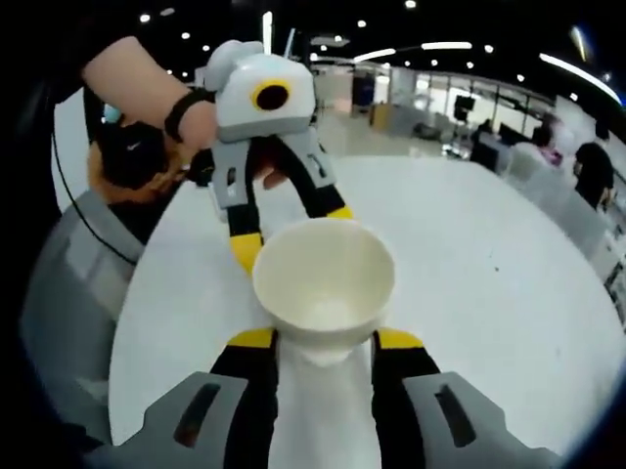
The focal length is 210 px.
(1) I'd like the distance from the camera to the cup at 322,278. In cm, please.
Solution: 13.8 cm
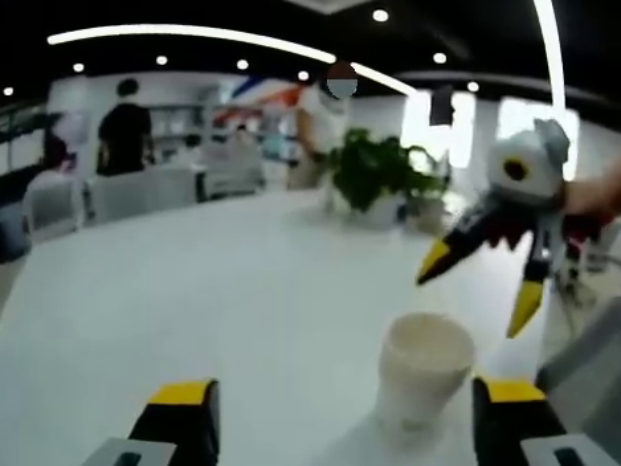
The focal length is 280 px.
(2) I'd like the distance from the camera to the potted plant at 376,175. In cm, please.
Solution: 79.2 cm
